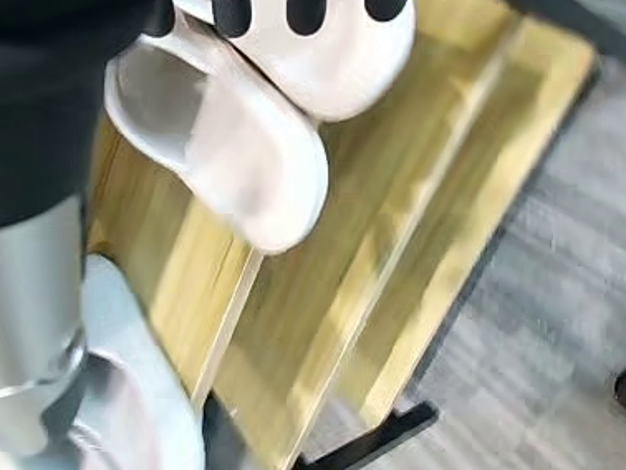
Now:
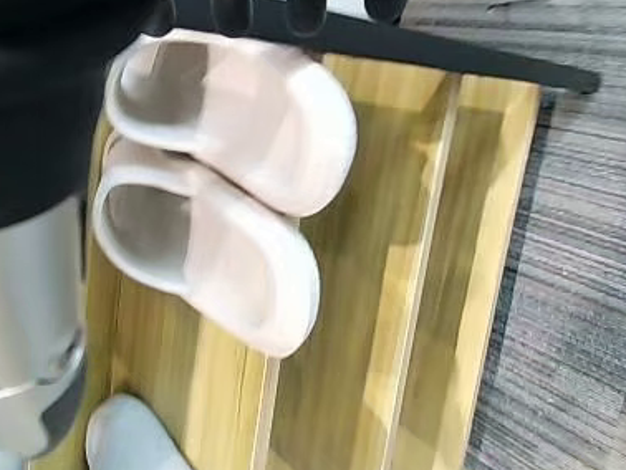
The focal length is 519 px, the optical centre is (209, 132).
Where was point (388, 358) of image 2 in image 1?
[362, 280]
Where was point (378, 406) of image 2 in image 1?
[341, 320]
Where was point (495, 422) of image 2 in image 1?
[442, 361]
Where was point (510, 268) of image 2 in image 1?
[502, 228]
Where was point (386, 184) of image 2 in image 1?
[408, 116]
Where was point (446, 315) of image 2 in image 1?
[426, 257]
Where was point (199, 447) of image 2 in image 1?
[164, 319]
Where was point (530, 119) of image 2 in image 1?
[570, 90]
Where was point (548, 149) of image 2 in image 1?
[578, 122]
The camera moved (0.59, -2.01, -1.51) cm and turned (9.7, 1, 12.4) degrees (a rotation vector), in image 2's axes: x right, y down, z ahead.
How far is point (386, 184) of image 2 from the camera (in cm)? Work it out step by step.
Match in image 1: (408, 116)
Lens distortion: small
Without the rotation = (408, 116) rotated by (-9.7, -1, -12.4) degrees = (400, 162)
Parallax in y = 162 − 184 = -22 px
Pixels from centre = 162 − 132 = 30 px
Depth = (focal length × move down − pixels from centre × move ahead) ÷ parallax = (519 × (-2.01) − 30 × (-1.51)) ÷ (-22) = (-1043.19 − (-45.3)) ÷ (-22) = -997.89 ÷ (-22) = 45.4 cm
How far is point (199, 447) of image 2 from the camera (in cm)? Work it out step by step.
Match in image 1: (164, 319)
Lens distortion: small
Without the rotation = (164, 319) rotated by (-9.7, -1, -12.4) degrees = (206, 432)
Parallax in y = 432 − 447 = -15 px
Pixels from centre = 432 − 132 = 300 px
Depth = (focal length × move down − pixels from centre × move ahead) ÷ parallax = (519 × (-2.01) − 300 × (-1.51)) ÷ (-15) = (-1043.19 − (-453)) ÷ (-15) = -590.19 ÷ (-15) = 39.3 cm
